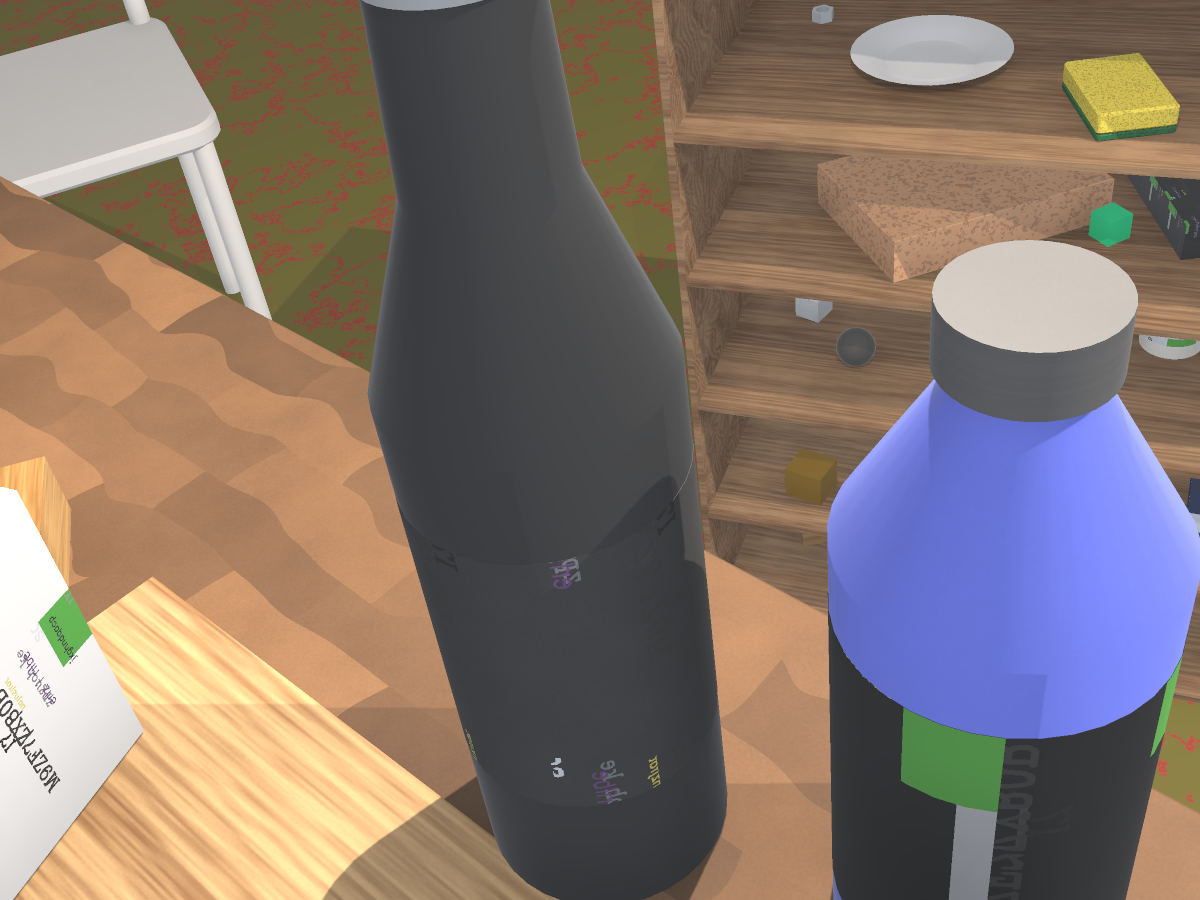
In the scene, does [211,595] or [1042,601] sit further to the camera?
[211,595]

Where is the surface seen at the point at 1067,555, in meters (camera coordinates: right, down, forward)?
(0.073, 0.016, 0.215)

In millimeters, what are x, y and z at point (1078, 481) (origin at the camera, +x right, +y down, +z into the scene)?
(74, 5, 213)

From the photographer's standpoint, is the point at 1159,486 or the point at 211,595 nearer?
the point at 1159,486

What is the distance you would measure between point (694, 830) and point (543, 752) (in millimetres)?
54

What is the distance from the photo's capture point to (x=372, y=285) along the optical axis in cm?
221.7

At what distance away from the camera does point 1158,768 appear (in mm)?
1367

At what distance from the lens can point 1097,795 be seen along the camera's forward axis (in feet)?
0.797

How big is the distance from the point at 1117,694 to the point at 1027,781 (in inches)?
0.92

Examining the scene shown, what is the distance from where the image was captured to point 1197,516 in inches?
54.04

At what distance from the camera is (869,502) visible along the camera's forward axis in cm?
23.5

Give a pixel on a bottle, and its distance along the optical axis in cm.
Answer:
(1006, 600), 21.7 cm

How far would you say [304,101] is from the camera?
109.09 inches

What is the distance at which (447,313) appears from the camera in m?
0.229

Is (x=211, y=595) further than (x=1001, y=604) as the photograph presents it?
Yes

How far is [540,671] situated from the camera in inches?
10.68

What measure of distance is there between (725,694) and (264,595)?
147mm

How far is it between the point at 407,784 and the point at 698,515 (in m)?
0.130
